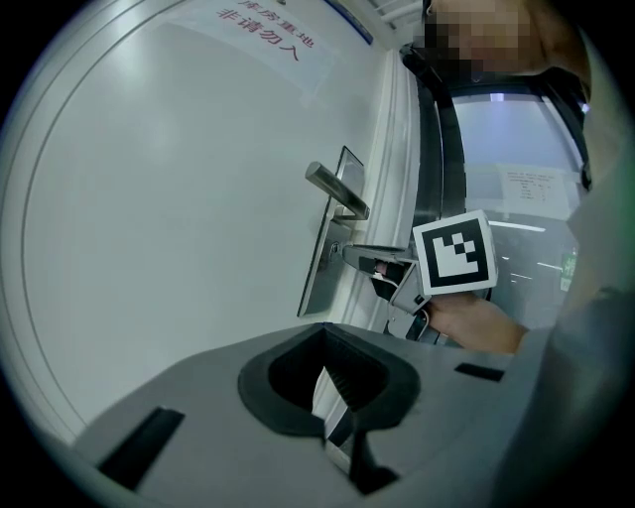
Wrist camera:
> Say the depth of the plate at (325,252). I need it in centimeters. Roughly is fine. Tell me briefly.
Somewhere near 25 centimeters.
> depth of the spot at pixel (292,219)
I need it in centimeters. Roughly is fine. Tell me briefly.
Roughly 21 centimeters from the viewpoint.
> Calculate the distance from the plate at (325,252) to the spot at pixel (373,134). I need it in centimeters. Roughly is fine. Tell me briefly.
About 33 centimeters.
